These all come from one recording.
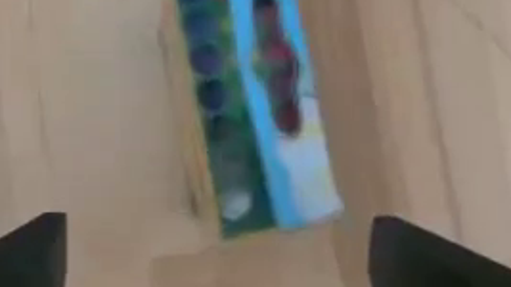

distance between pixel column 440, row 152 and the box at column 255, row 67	13.4 cm
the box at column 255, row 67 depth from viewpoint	13.0 cm
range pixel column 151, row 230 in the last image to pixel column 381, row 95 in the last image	10.0 cm
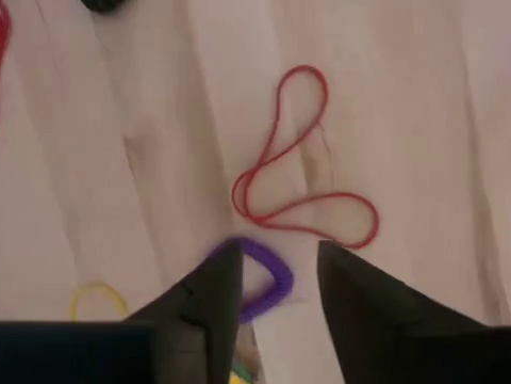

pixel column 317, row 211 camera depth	18.7 cm
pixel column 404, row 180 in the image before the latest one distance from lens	24.1 cm
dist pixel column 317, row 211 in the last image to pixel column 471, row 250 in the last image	8.7 cm
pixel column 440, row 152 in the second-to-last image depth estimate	24.3 cm
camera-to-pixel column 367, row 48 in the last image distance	17.6 cm
